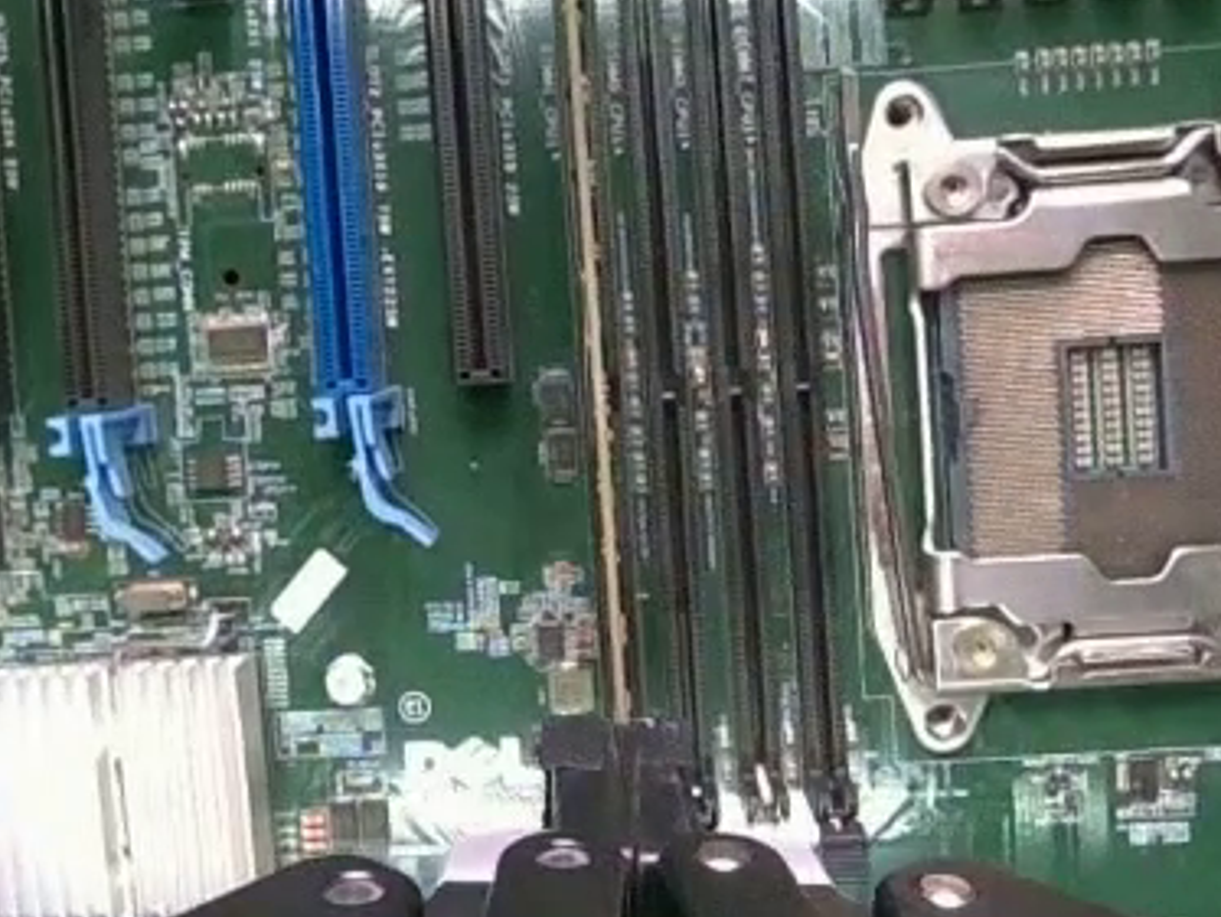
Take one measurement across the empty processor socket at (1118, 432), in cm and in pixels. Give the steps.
True size: about 8.4 cm
Edge pixels: (1098, 134), (1136, 685)
Size in the image = sqrt((1136 - 1098)^2 + (685 - 134)^2) = 552 px
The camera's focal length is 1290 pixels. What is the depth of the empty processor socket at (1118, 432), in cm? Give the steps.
Distance from the camera = focal length * true size / size in the image = 1290 * 8.4 / 552 = 19.6 cm
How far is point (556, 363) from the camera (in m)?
0.20
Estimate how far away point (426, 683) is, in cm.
20.6
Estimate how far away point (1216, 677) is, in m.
0.19
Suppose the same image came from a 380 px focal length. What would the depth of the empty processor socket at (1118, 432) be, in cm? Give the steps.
Distance from the camera = focal length * true size / size in the image = 380 * 8.4 / 552 = 5.8 cm
